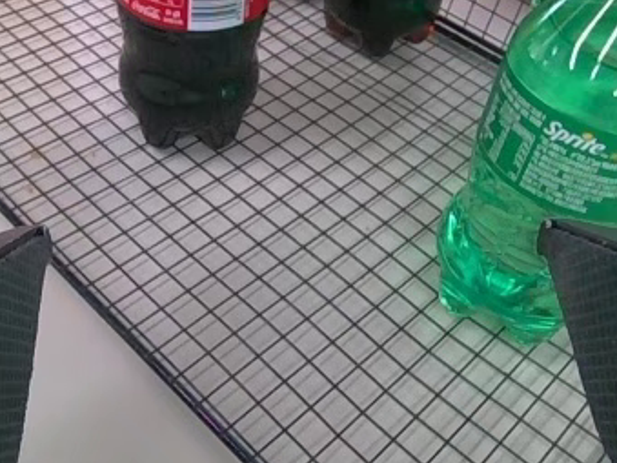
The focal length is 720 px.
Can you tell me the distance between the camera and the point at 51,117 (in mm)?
327

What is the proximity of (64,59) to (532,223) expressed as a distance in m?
0.247

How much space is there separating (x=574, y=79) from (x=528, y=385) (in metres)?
0.116

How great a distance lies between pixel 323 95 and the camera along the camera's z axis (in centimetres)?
36.8

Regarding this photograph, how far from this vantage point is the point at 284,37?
39.9 cm

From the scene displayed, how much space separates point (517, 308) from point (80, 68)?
237mm

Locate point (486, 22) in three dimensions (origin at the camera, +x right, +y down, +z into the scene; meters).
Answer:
(0.105, -0.124, 0.435)

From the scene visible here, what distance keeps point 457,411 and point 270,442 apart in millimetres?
67

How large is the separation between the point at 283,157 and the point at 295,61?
7.9cm

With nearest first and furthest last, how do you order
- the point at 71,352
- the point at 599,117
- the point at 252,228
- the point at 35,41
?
the point at 599,117, the point at 71,352, the point at 252,228, the point at 35,41

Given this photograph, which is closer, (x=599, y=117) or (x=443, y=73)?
(x=599, y=117)

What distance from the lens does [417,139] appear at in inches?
13.98

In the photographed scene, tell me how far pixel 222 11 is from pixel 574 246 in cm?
21.0

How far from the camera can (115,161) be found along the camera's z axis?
31.4 centimetres

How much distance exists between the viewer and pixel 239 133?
1.113ft

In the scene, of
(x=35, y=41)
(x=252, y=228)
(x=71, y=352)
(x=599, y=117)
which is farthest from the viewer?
(x=35, y=41)

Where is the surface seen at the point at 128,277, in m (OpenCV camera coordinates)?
(-0.069, 0.018, 0.271)

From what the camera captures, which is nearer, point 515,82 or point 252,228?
point 515,82

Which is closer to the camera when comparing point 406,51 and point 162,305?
point 162,305

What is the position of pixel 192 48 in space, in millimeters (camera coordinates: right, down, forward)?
(-47, -74, 284)

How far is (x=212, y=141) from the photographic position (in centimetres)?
32.6

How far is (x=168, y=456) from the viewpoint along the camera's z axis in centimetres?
22.7

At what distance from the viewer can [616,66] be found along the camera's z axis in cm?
20.2
